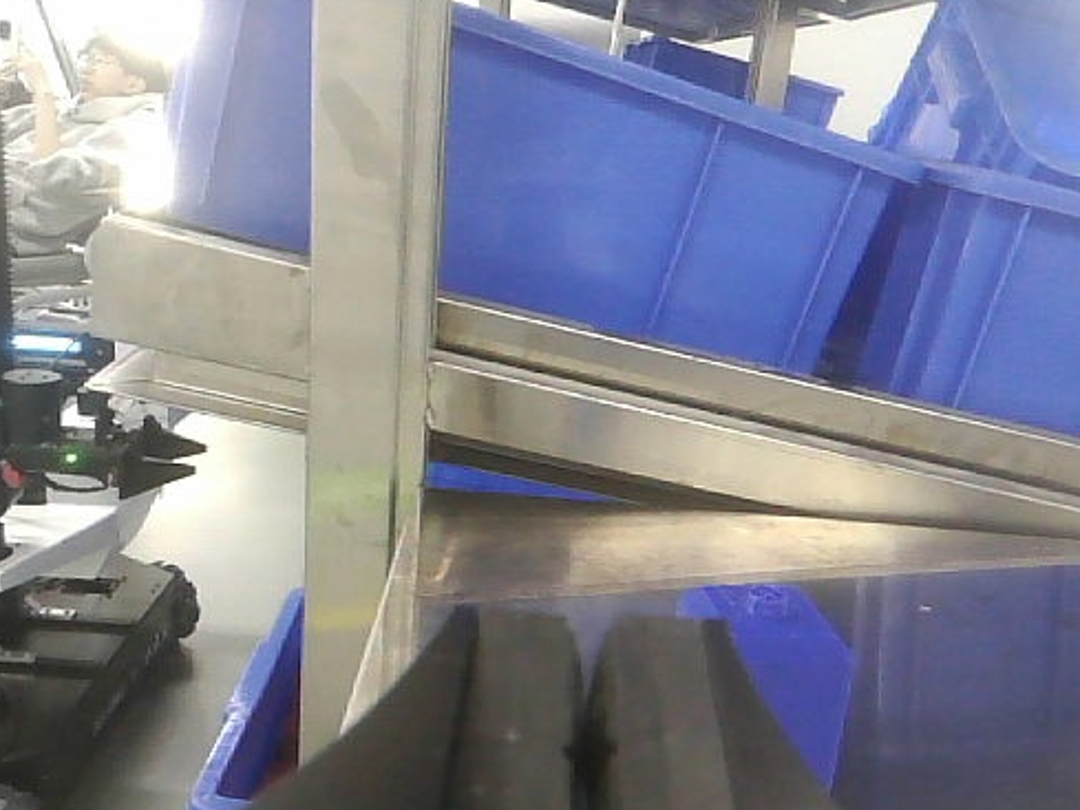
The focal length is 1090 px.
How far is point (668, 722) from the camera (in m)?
0.092
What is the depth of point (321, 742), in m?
0.668
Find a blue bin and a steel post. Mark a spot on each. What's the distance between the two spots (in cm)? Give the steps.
Blue bin: at (246, 722), depth ≈ 86.0 cm
Steel post: at (367, 281), depth ≈ 56.4 cm
Difference in the image plane ≈ 34.1 cm
Depth difference = 86.0 - 56.4 = 29.6 cm
Total distance = sqrt(difference in the image plane^2 + depth difference^2) = sqrt(34.1^2 + 29.6^2) = 45.2 cm
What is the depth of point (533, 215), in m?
0.676
